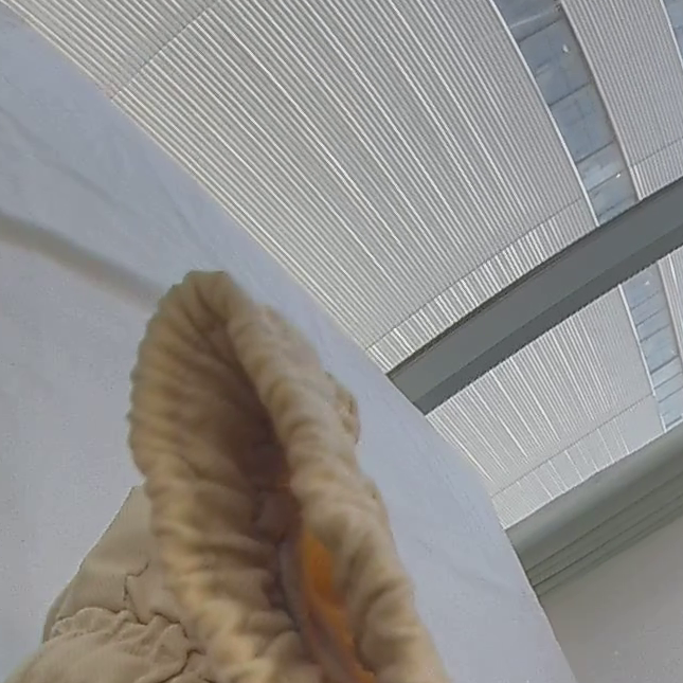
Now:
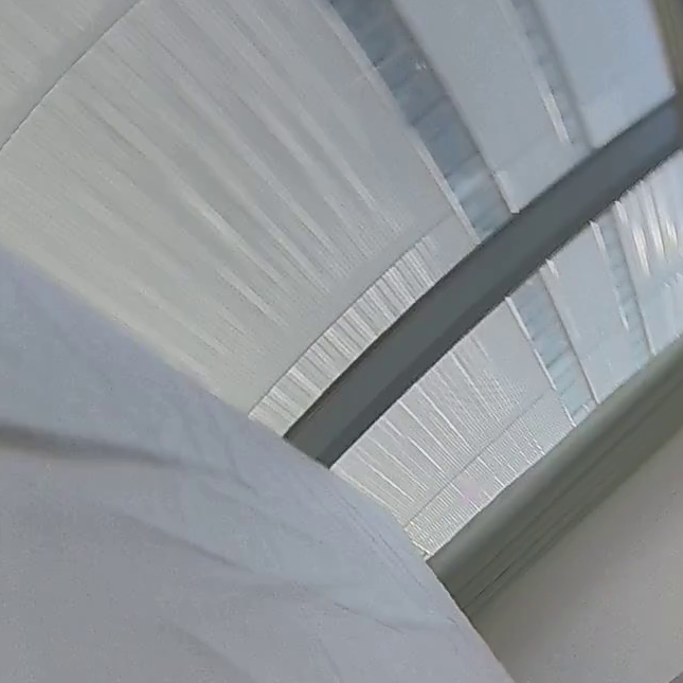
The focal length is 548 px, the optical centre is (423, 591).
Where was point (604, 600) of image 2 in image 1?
[675, 610]
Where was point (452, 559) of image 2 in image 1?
[526, 537]
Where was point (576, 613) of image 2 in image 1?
[644, 617]
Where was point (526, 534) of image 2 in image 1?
[610, 525]
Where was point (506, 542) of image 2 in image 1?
[588, 529]
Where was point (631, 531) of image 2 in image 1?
out of view
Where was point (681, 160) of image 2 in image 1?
out of view
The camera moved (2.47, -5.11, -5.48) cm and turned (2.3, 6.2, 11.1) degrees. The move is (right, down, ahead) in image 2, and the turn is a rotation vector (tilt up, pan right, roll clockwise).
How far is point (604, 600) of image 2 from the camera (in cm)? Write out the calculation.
Match in image 1: (675, 610)
Lens distortion: too large to triangulate
Depth ≈ 215.3 cm
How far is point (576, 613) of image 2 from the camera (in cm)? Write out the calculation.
Match in image 1: (644, 617)
Lens distortion: too large to triangulate
Depth ≈ 219.1 cm
